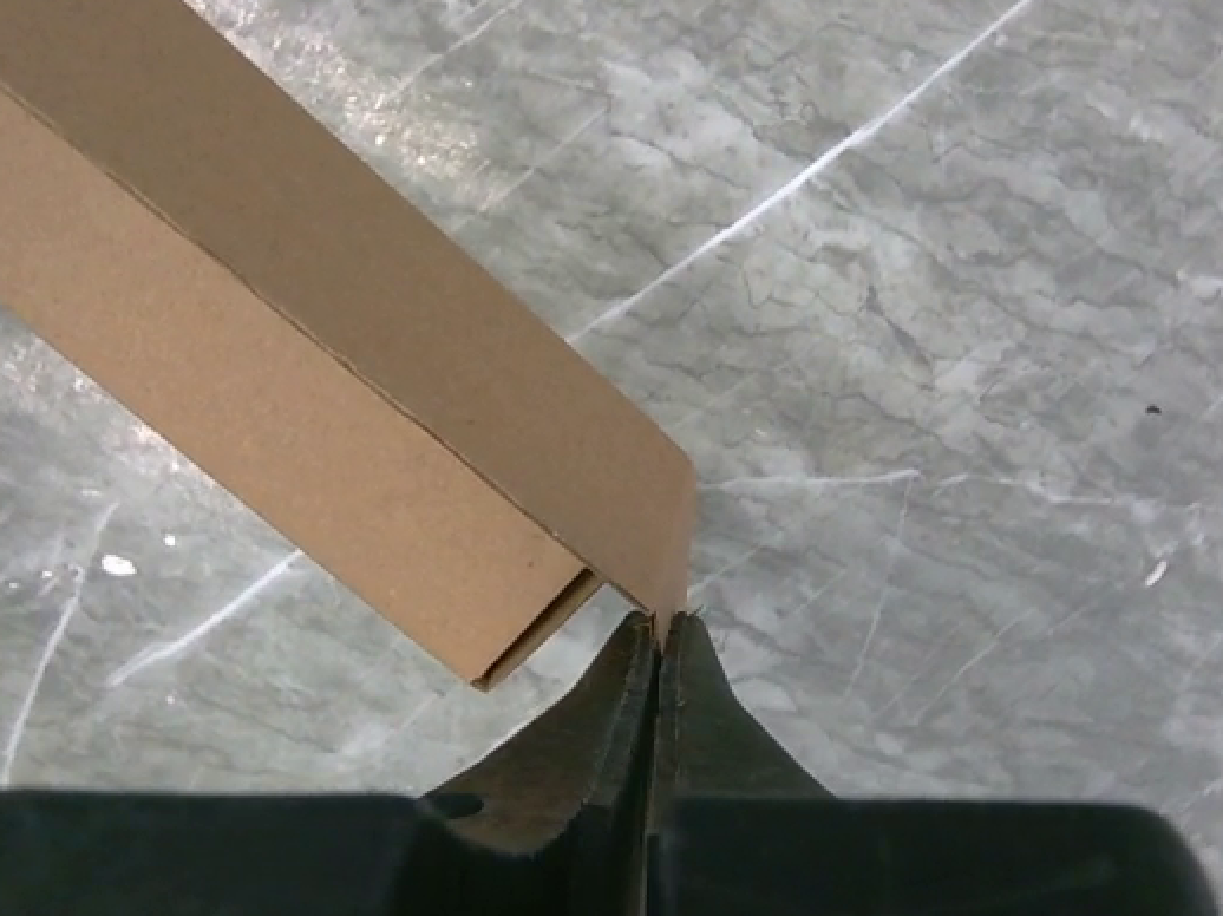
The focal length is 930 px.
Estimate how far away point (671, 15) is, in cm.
23.2
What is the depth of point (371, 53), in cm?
22.5
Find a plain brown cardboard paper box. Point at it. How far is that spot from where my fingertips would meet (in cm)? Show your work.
Where the fingertips would meet: pixel (661, 636), depth: about 14.9 cm
Plain brown cardboard paper box: pixel (532, 473), depth: about 14.2 cm
Forward = object depth - fingertip depth = 14.2 - 14.9 = -0.7 cm
Right of the fingertips: about -1.9 cm
Down from the fingertips: about -2.6 cm
Distance = sqrt(forward^2 + right^2 + down^2) = sqrt((-0.7)^2 + (-1.9)^2 + (-2.6)^2) = 3.3 cm
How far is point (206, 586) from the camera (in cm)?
24.3
